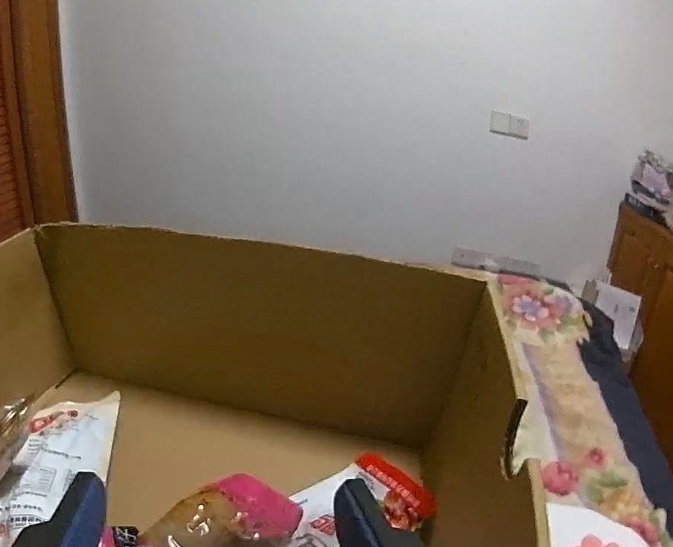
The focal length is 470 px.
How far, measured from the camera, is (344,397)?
287mm

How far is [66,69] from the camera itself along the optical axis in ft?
5.866

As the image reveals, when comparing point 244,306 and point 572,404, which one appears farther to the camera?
point 572,404

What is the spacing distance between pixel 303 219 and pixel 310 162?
10.21 inches

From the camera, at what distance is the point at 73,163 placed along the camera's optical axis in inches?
78.07

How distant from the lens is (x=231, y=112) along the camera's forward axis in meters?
1.855

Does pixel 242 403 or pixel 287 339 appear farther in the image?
pixel 242 403

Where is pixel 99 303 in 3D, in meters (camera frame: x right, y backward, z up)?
(-0.164, -0.293, -0.017)

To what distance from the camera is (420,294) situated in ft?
0.837

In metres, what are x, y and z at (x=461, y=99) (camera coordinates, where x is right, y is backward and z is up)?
(0.529, -1.754, 0.708)

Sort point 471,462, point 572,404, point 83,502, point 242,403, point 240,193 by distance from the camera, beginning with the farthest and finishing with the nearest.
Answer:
point 240,193
point 572,404
point 242,403
point 471,462
point 83,502

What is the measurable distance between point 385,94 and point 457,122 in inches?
11.95

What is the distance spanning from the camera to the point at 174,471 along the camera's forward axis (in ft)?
0.809

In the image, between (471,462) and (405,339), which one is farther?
(405,339)

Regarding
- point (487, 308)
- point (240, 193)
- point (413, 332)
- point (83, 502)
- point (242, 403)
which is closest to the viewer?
point (83, 502)

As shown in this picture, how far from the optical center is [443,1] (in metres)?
1.600

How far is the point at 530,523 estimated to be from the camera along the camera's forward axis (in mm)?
107

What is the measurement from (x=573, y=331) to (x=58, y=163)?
211.7 centimetres

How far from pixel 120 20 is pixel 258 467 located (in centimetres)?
209.3

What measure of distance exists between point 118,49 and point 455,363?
2085 mm

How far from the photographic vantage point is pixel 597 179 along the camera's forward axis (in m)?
1.794

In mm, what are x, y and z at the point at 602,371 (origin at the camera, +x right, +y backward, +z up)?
(626, -932, -183)

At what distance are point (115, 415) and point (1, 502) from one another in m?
0.117
